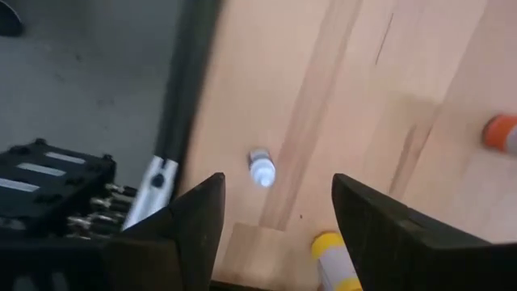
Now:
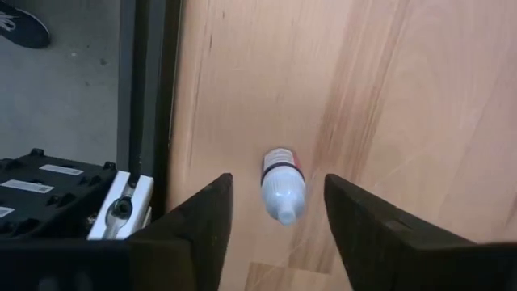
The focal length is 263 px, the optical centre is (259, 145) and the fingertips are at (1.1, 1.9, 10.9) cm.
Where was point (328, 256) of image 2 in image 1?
[286, 217]
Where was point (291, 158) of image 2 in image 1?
[266, 153]
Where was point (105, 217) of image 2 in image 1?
[147, 186]
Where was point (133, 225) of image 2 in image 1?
[164, 198]
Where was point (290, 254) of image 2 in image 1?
[261, 215]
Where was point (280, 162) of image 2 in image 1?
[260, 156]
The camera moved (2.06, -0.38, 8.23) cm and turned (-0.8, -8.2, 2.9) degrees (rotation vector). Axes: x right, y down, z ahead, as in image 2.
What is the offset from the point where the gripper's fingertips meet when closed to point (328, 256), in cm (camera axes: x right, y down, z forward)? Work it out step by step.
In image 1: (286, 217)
Lens distortion: small
Without the rotation = (286, 217) rotated by (0.8, 8.2, -2.9) degrees = (328, 212)
Shift in y = 212 − 256 = -44 px
Pixels from centre = 212 − 145 = 67 px
Depth = (focal length × move down − pixels from centre × move ahead) / shift = (263 × (-0.38) − 67 × 8.23) / (-44) = (-99.94 − 551.41) / (-44) = -651.35 / (-44) = 14.8 cm
Right of the camera = (x − centre x) × depth / focal length = (328 − 259) × 14.8 / 263 = 3.9 cm
Down from the camera = (y − centre y) × depth / focal length = (256 − 145) × 14.8 / 263 = 6.2 cm
From the fingertips = (right, down, depth) − fingertips = (3.9, 6.2, 14.8) − (1.1, 1.9, 10.9) = (2.8, 4.3, 3.9) cm
Between the fingers? no
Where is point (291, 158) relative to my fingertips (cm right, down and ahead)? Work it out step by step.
In image 1: (266, 153)
Lens distortion: small
Without the rotation = (266, 153) rotated by (0.8, 8.2, -2.9) degrees = (304, 148)
Shift in x = 304 − 291 = 13 px
Pixels from centre = 304 − 259 = 45 px
Depth = (focal length × move right − pixels from centre × move ahead) / shift = (263 × 2.06 − 45 × 8.23) / 13 = (541.78 − 370.35) / 13 = 171.43 / 13 = 13.2 cm
Right of the camera = (x − centre x) × depth / focal length = (291 − 259) × 13.2 / 263 = 1.6 cm
Down from the camera = (y − centre y) × depth / focal length = (158 − 145) × 13.2 / 263 = 0.7 cm
From the fingertips = (right, down, depth) − fingertips = (1.6, 0.7, 13.2) − (1.1, 1.9, 10.9) = (0.5, -1.2, 2.3) cm
Between the fingers? no
